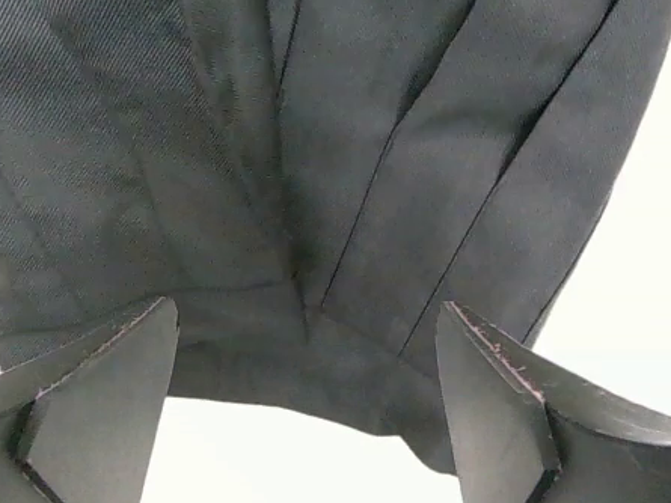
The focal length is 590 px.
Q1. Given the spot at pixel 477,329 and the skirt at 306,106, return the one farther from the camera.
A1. skirt at 306,106

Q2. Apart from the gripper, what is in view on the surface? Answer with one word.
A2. Fabric

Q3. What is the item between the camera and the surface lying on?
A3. The dark cloth is lying on a white surface.

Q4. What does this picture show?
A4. A close view of dark grey pleated cloth on a white surface, with two gripper fingers reaching in from the lower corners.

